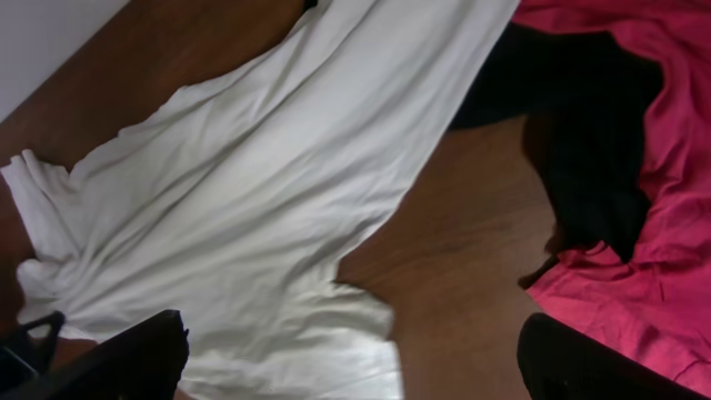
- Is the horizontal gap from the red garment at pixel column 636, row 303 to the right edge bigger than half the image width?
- no
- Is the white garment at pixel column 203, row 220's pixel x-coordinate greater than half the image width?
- no
